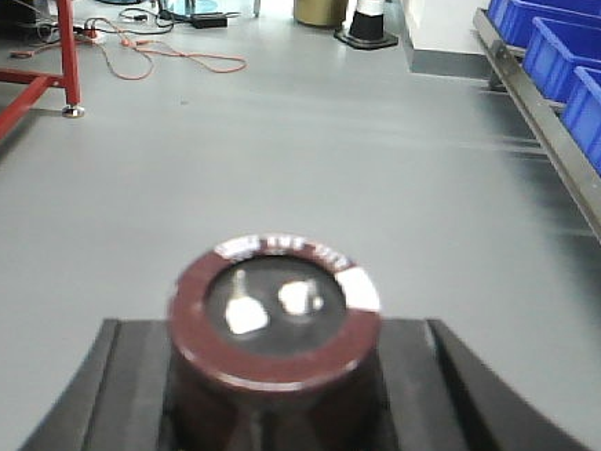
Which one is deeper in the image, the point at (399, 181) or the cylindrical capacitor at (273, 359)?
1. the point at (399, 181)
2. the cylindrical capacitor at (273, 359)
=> 1.
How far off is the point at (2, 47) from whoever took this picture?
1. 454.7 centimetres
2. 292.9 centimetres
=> 2.
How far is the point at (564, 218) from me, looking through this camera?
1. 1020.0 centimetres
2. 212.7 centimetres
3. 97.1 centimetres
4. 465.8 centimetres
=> 2.
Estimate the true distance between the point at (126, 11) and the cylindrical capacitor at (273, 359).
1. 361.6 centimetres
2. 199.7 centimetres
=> 1.
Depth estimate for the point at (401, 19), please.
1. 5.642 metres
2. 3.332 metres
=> 2.
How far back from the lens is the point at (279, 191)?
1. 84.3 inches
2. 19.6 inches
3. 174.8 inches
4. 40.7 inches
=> 1.
